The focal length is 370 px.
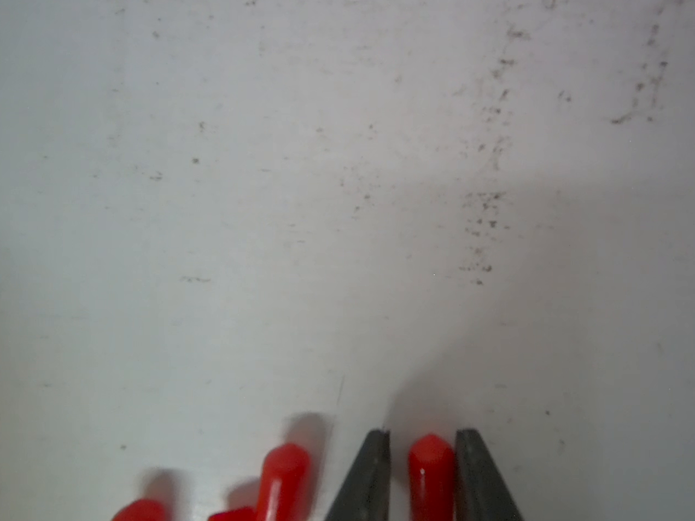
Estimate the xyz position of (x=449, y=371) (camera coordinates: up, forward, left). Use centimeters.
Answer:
(-2.8, 9.7, -2.8)

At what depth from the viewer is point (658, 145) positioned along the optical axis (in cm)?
8.4

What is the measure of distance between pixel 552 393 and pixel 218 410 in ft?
0.30

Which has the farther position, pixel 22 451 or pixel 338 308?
pixel 22 451

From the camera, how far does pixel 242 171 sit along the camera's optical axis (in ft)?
0.36

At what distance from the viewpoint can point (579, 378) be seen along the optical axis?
0.09 m

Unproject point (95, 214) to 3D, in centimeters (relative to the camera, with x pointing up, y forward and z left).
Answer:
(1.3, 12.2, 7.1)

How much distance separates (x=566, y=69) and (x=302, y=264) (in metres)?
0.09

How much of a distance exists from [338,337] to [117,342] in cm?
6.4

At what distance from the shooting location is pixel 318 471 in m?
0.10

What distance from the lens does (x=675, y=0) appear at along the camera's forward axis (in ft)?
0.27

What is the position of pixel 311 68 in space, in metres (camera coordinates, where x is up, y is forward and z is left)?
(0.052, 0.107, 0.010)

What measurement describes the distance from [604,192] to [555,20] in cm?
4.7

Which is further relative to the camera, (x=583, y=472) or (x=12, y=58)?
(x=12, y=58)

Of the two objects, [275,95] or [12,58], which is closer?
[275,95]

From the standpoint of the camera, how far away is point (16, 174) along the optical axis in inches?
5.06

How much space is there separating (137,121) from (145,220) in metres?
0.03

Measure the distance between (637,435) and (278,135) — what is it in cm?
12.3

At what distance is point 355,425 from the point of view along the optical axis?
10.3cm

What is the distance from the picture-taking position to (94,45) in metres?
0.12

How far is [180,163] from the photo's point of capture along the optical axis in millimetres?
116
